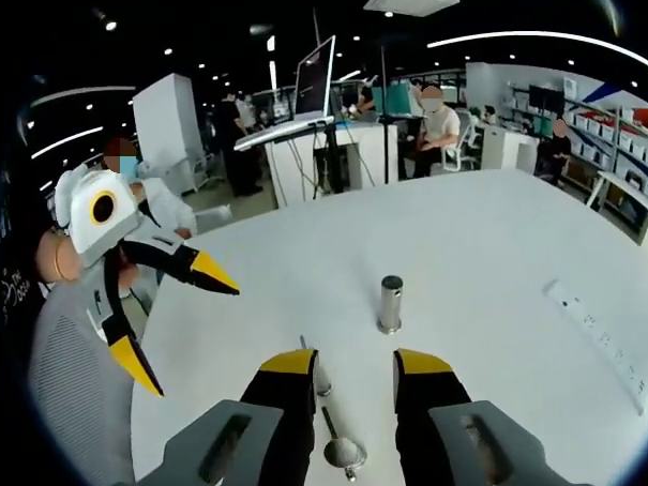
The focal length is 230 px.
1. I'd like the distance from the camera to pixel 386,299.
19.5cm.
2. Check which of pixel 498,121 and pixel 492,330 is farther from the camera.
Pixel 498,121.
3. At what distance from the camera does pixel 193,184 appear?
342.8cm.
